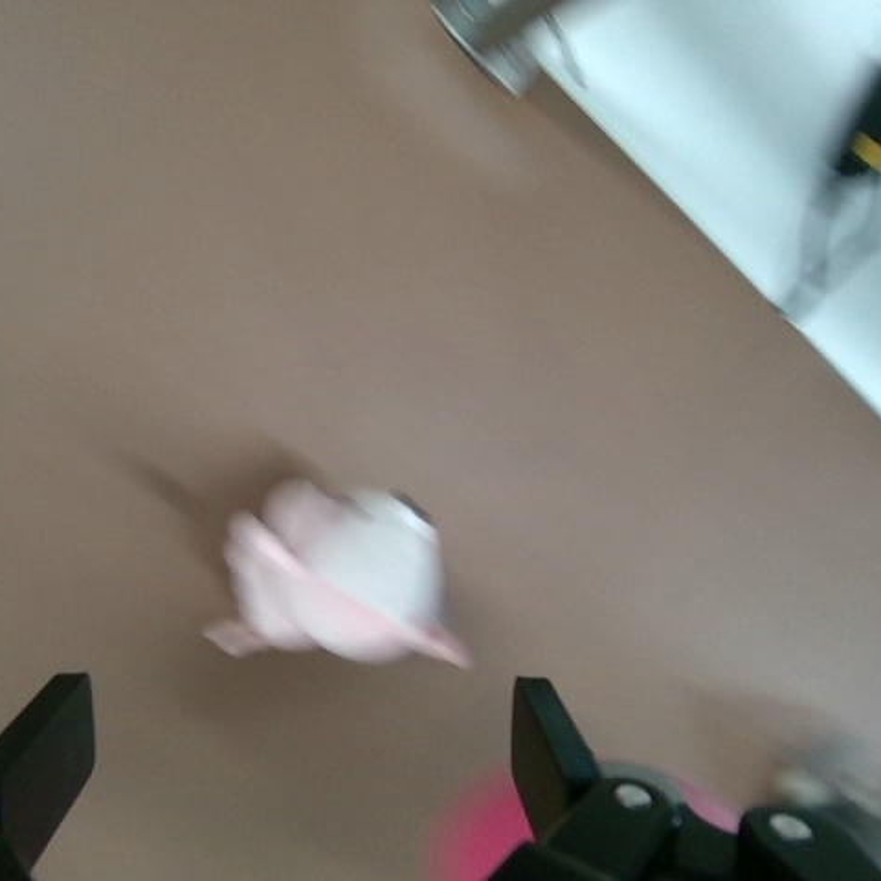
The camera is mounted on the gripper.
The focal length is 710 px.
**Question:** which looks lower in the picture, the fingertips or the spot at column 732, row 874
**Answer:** The spot at column 732, row 874.

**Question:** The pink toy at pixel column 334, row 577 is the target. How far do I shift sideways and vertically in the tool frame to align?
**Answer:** Right 0.1 inches and down 1.6 inches.

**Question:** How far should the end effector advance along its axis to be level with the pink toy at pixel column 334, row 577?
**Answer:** Approx. 10.8 inches.

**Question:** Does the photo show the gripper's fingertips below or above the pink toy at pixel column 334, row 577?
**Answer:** Below.

